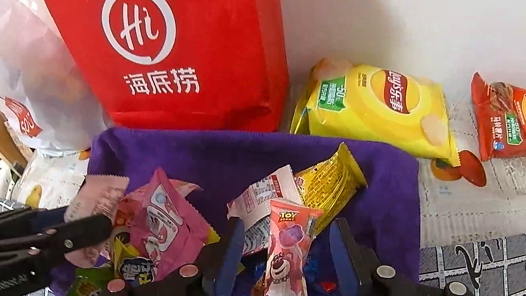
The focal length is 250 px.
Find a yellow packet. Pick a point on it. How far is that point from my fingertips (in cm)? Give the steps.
Where the fingertips would meet: at (289, 229), depth ≈ 12.9 cm
Yellow packet: at (326, 185), depth ≈ 18.4 cm
Forward = object depth - fingertip depth = 18.4 - 12.9 = 5.5 cm
Right of the fingertips ≈ 2.8 cm
Down from the fingertips ≈ -1.8 cm
Straight-line distance = sqrt(forward^2 + right^2 + down^2) = sqrt(5.5^2 + 2.8^2 + (-1.8)^2) = 6.4 cm
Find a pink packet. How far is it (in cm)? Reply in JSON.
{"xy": [169, 229], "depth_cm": 13.6}
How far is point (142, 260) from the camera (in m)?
0.13
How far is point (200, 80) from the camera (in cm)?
20.6
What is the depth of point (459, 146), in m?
0.26
